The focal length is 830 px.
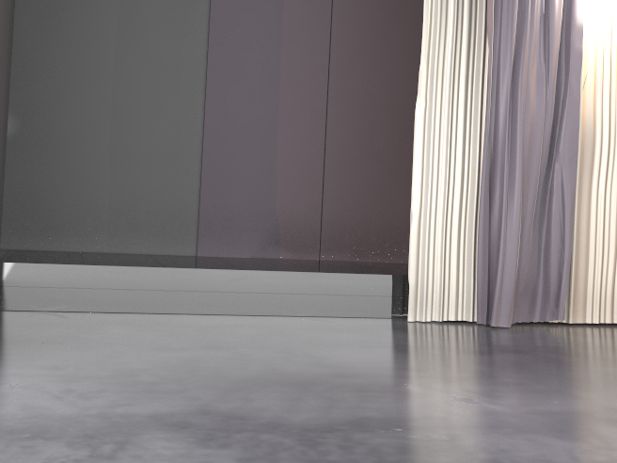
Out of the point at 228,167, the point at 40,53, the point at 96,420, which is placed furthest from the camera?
the point at 228,167

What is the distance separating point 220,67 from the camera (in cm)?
643

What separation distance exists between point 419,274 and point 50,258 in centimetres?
250

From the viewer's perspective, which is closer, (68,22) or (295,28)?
(68,22)

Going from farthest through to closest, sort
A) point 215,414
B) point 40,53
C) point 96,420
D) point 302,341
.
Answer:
point 40,53
point 302,341
point 215,414
point 96,420

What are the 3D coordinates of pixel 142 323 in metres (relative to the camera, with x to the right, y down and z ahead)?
(-0.99, 0.55, 4.97)

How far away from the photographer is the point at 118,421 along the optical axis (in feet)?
9.46

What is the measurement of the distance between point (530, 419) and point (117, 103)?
4.08 metres

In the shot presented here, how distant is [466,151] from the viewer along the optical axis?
19.0 feet

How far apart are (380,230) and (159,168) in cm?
187

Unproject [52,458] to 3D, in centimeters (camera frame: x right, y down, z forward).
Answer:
(-75, 66, 245)

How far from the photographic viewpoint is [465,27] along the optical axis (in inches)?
226

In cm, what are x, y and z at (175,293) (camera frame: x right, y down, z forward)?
(-87, 40, 542)

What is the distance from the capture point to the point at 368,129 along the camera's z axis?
6807mm

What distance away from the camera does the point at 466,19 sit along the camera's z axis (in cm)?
574

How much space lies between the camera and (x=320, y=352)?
4412 mm

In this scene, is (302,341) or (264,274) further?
(264,274)

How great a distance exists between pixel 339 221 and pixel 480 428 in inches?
148

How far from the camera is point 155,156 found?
6343 mm

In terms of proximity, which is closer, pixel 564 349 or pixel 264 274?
pixel 564 349

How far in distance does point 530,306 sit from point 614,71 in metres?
1.80

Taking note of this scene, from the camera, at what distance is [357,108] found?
677cm

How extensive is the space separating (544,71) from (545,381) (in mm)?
2523
